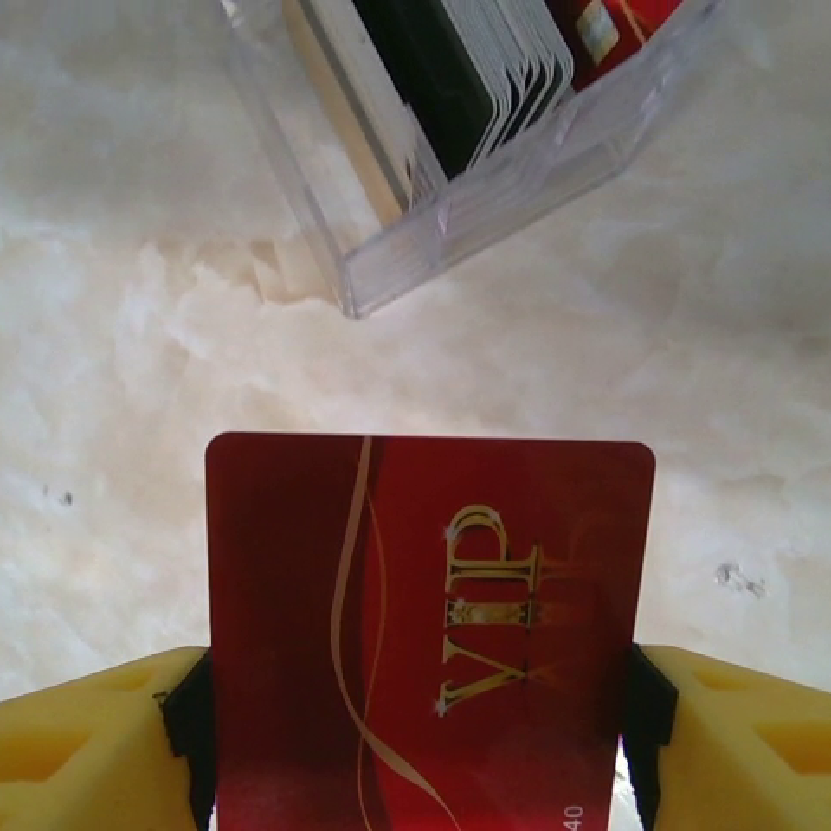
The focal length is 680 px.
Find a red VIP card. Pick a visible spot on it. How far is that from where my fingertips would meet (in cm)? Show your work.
Where the fingertips would meet: at (425, 680), depth ≈ 9.3 cm
Red VIP card: at (423, 596), depth ≈ 8.3 cm
Ahead = object depth - fingertip depth = 8.3 - 9.3 = -1.0 cm
Right of the fingertips ≈ 0.0 cm
Down from the fingertips ≈ -1.4 cm
Distance = √(ahead² + right² + down²) = √((-1.0)² + 0.0² + (-1.4)²) = 1.7 cm
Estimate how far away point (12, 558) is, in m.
0.26
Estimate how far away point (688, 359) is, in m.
0.20
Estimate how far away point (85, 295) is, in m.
0.25
